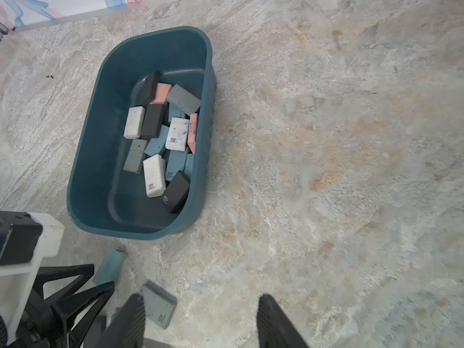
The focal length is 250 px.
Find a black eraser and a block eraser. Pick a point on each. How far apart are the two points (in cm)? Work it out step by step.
Black eraser: at (175, 195), depth ≈ 29.6 cm
Block eraser: at (153, 164), depth ≈ 31.4 cm
Offset in the image plane ≈ 4.5 cm
Depth offset = 31.4 − 29.6 = 1.8 cm
Straight-line distance = √(offset in the image plane² + depth offset²) = √(4.5² + 1.8²) = 4.8 cm
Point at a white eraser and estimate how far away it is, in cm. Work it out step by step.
Pixel: (135, 115)
Edge pixels: (131, 138), (137, 106)
Apparent size = √((137 − 131)² + (138 − 106)²) = 33 px
Real size ≈ 4.7 cm
Depth = focal length × real size ÷ apparent size = 250 × 4.7 ÷ 33 = 35.6 cm
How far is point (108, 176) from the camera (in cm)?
34.4
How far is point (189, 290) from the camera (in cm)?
27.6
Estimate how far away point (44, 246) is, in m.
0.203
